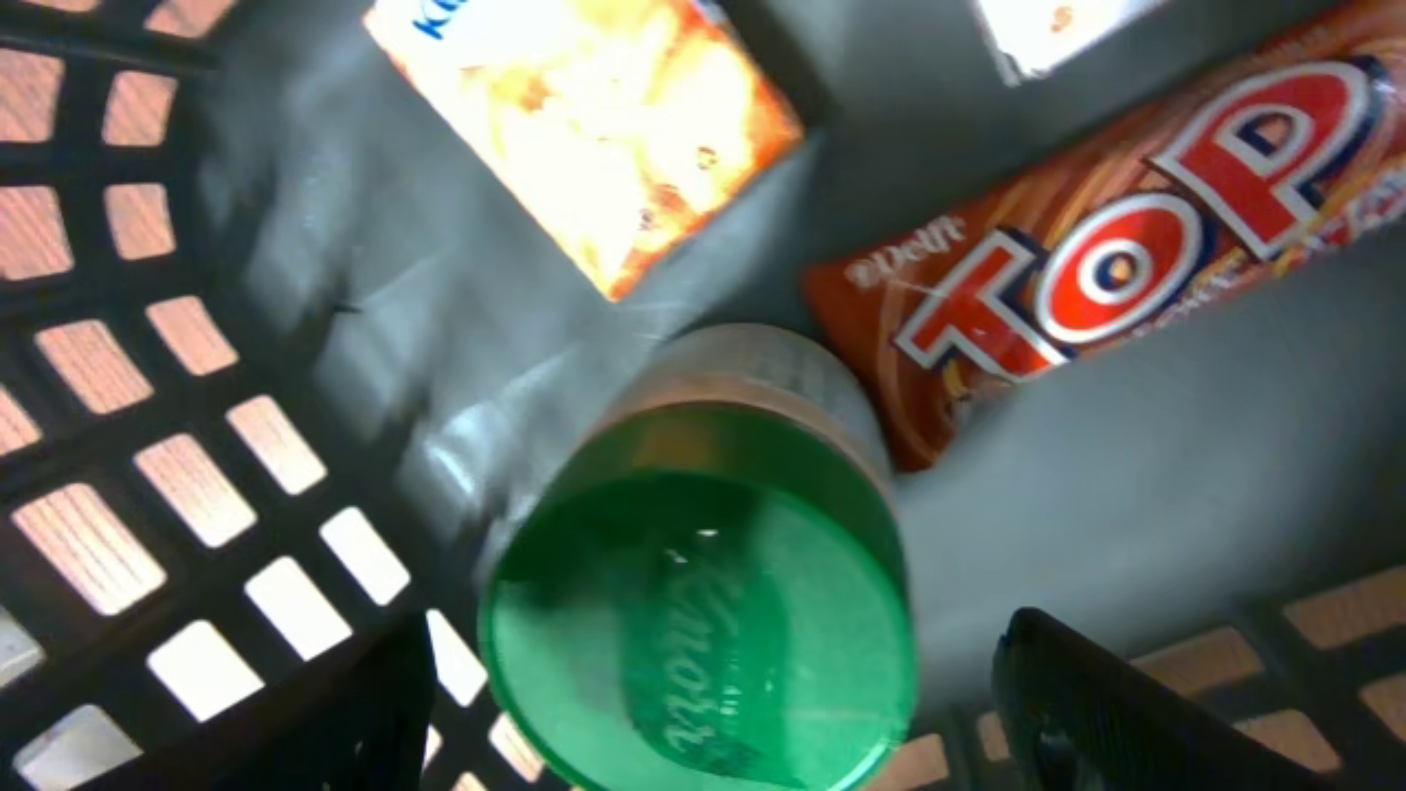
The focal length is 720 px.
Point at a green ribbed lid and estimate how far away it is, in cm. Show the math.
Position in the image: (695, 633)
Endpoints: (486, 599), (903, 595)
Apparent size = sqrt((903 - 486)**2 + (599 - 595)**2) = 417 px
Physical size ~ 6.4 cm
Distance = focal length * physical size / apparent size = 720 * 6.4 / 417 = 11.1 cm
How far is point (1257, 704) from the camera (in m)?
0.147
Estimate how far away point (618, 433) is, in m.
0.119
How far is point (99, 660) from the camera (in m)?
0.129
